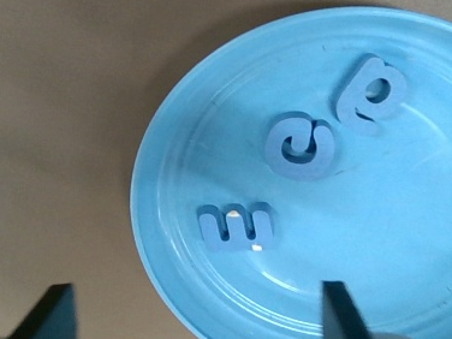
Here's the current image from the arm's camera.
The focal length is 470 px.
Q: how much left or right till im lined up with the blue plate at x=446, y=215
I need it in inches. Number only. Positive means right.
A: 4.5
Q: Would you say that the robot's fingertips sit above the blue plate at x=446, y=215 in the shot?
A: no
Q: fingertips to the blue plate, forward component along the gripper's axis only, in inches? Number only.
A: 2.3
